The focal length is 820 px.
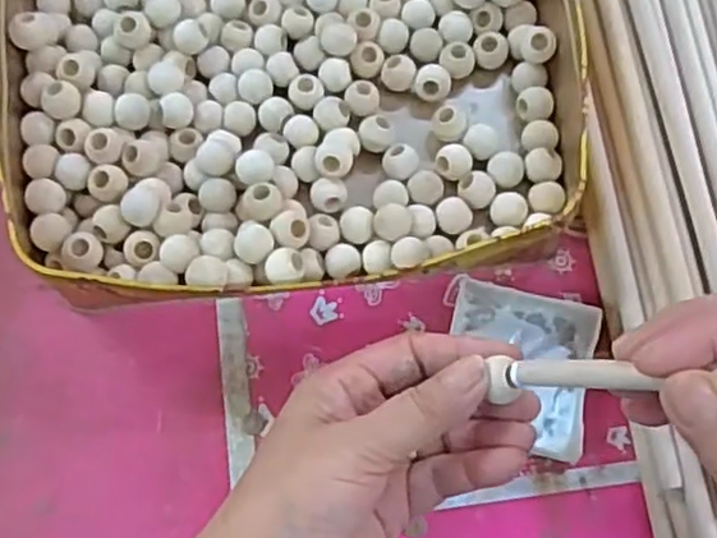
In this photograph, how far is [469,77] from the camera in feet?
1.472

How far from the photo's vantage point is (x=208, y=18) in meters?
0.445

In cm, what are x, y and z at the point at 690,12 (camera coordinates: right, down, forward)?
(17.4, -13.5, 42.8)

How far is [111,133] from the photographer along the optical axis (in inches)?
16.01

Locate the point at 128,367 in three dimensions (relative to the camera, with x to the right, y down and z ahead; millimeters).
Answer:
(-118, 50, 417)

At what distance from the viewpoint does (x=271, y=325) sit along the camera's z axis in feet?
1.387

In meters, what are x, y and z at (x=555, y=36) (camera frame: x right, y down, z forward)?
(0.103, -0.123, 0.428)

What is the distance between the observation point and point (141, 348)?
419 mm

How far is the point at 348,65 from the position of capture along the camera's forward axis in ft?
1.453

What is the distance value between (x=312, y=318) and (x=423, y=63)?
15.4cm

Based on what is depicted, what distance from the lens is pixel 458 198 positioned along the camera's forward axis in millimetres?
422

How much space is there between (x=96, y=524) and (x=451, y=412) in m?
0.191

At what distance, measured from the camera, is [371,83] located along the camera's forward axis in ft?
1.436

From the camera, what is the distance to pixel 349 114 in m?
0.440

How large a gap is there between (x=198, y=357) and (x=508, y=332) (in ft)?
0.519
